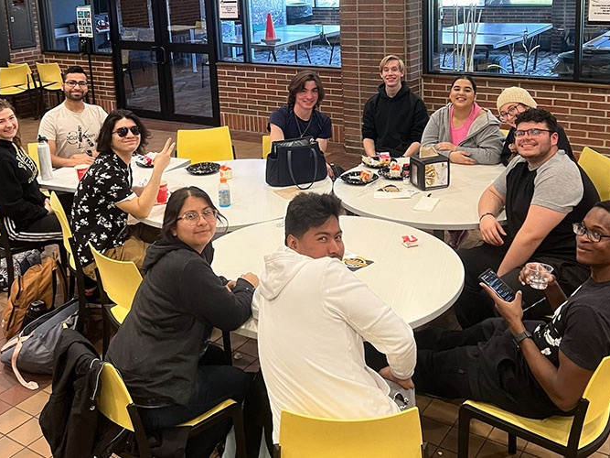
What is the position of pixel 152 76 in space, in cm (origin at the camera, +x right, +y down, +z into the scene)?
(-206, -205, 1009)

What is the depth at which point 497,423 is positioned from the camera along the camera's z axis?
271 centimetres

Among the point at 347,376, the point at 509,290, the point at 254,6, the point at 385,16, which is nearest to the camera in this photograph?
the point at 347,376

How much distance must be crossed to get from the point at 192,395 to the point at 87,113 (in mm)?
3494

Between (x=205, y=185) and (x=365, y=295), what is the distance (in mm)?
2580

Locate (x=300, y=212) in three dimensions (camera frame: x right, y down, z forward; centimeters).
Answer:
(-2, -6, 263)

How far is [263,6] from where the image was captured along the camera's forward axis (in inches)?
349

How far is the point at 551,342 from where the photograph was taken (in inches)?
105

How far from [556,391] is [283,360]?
36.9 inches

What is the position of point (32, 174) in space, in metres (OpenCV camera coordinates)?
(-1.77, -0.35, 4.87)

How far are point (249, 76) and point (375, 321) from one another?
7084mm

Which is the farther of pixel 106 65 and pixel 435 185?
pixel 106 65

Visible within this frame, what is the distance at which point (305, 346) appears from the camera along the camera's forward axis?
7.74 feet

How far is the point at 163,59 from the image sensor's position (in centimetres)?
984

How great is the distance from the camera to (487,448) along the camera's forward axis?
333cm

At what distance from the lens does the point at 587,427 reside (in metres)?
2.66

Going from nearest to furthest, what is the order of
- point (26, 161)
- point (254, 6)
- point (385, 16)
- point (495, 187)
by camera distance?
1. point (495, 187)
2. point (26, 161)
3. point (385, 16)
4. point (254, 6)

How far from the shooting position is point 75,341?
8.91ft

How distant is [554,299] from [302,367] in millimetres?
1303

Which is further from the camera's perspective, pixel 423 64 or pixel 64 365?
pixel 423 64

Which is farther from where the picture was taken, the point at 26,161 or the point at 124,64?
the point at 124,64

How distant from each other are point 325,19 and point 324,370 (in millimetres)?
6854

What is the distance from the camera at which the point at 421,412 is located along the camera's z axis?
11.9 ft
